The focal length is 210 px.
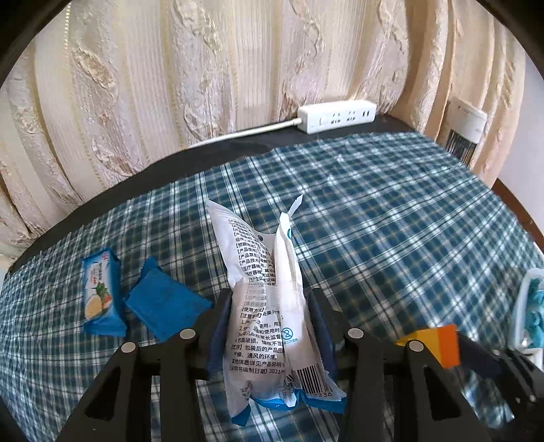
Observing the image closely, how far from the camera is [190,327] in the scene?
0.272 ft

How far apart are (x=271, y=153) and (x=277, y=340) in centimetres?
26.5

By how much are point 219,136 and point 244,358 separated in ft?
1.10

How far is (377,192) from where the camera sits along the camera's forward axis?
225mm

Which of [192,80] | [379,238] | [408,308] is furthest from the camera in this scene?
[192,80]

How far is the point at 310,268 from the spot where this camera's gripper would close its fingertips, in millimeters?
55

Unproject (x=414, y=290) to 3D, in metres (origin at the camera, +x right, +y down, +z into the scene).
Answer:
(0.123, 0.045, 0.150)

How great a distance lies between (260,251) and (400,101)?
51.4 cm

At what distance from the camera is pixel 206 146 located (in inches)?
12.23

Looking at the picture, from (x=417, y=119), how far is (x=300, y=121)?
0.30m

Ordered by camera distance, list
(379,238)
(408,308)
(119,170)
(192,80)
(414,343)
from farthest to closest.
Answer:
(119,170), (192,80), (379,238), (408,308), (414,343)

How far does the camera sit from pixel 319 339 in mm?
87

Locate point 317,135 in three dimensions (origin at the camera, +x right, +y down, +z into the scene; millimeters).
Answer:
(74, -177, 320)

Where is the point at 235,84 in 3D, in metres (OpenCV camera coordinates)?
(-0.059, -0.237, 0.253)

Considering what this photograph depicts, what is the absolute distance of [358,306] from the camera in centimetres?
15.0

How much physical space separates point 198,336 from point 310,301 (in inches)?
2.30

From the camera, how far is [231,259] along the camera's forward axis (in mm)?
109

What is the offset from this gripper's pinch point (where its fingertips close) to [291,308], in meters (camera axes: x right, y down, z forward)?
(0.009, -0.001, -0.033)

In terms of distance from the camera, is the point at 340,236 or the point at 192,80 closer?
the point at 340,236

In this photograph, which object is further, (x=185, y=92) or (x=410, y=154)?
(x=410, y=154)

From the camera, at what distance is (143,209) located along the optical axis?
0.791 ft

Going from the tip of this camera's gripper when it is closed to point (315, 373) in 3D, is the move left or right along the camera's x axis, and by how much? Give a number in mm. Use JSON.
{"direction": "right", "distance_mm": 20}

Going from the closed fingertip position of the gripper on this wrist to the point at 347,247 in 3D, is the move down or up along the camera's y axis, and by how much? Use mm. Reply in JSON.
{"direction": "up", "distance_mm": 27}

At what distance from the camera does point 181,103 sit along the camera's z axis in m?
0.24

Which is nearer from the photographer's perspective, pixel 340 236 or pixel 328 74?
pixel 340 236

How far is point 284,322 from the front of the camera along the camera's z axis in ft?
0.31

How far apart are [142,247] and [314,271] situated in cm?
18.4
